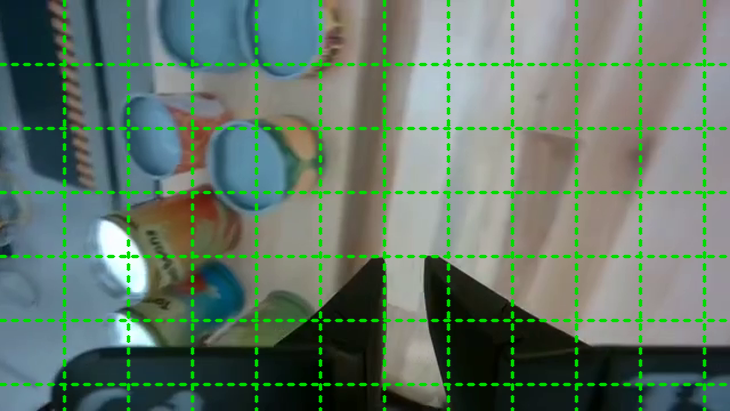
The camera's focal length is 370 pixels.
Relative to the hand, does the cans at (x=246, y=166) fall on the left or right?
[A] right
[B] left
B
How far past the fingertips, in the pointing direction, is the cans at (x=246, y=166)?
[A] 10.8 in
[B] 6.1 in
B
